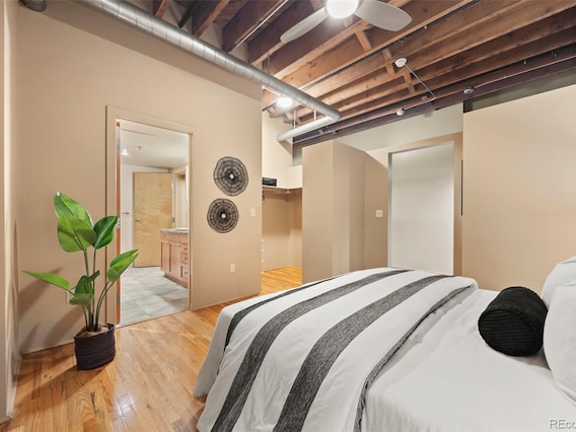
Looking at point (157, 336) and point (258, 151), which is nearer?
point (157, 336)

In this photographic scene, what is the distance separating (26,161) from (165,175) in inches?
152

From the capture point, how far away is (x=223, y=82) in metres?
3.40

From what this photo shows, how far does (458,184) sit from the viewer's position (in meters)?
3.88

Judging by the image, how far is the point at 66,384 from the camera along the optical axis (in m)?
1.78

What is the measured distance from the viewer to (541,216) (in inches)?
102

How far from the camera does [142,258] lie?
566cm

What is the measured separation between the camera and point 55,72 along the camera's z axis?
2294 millimetres

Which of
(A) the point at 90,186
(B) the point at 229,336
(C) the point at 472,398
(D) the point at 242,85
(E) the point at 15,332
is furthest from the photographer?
(D) the point at 242,85

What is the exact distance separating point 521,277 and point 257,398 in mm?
3018

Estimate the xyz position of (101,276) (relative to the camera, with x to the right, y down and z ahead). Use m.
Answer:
(-1.78, 0.58, 2.52)

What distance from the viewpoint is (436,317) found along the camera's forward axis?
1.31 m

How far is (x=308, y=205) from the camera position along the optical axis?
443 centimetres

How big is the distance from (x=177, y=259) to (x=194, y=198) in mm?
1641

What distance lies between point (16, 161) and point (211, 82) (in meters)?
2.09

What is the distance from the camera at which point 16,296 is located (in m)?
2.05

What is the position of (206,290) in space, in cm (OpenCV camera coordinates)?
(-101, 93, 325)

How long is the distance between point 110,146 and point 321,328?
263cm

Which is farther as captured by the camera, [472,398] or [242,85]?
[242,85]

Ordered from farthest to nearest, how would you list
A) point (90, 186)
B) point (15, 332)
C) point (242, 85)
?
1. point (242, 85)
2. point (90, 186)
3. point (15, 332)

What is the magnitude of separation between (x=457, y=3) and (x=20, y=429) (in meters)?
4.26

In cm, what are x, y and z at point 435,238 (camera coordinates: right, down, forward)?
(267, 41, 471)
